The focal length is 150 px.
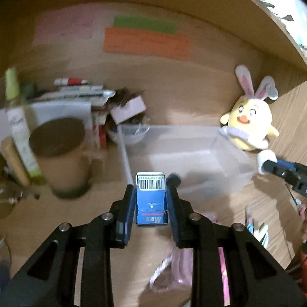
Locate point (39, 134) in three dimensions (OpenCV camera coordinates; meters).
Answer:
(-0.161, -0.027, 0.159)

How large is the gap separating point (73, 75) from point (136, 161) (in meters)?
0.248

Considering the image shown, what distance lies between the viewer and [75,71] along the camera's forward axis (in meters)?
0.254

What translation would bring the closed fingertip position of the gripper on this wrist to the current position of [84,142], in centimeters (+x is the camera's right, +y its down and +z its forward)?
(-9.4, -5.0, 5.6)

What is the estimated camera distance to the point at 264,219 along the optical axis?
8.97 inches

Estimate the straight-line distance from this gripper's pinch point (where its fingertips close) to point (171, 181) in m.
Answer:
0.119

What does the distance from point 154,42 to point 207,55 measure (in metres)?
0.153

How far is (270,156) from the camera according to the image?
179mm

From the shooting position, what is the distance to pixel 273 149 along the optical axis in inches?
14.84

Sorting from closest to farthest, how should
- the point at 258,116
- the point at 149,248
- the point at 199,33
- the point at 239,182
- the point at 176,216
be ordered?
1. the point at 176,216
2. the point at 149,248
3. the point at 239,182
4. the point at 199,33
5. the point at 258,116

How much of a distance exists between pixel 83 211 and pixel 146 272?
0.452ft

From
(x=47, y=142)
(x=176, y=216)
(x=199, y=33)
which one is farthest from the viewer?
(x=199, y=33)

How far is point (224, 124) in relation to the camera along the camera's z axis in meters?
0.479

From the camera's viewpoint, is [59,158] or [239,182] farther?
[239,182]

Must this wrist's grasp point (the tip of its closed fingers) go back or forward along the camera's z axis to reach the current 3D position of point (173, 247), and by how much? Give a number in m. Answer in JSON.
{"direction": "forward", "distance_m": 0.053}

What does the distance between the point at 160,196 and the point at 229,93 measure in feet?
1.507

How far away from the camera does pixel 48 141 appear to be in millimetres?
154

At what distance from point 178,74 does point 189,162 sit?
0.227 metres

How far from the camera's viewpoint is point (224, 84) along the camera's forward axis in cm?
38.6

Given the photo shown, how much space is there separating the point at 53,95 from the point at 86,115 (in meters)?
0.083

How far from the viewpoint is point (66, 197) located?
20.7 cm

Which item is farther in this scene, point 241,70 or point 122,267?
point 241,70

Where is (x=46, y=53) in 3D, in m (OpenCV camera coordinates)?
(-0.237, -0.224, 0.195)

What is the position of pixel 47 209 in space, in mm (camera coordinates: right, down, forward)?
(-182, 96, 187)

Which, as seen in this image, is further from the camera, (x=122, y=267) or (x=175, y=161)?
(x=175, y=161)

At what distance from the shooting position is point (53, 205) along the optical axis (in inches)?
7.74

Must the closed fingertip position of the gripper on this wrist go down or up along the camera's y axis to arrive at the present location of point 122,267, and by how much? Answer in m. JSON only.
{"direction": "down", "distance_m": 0.122}
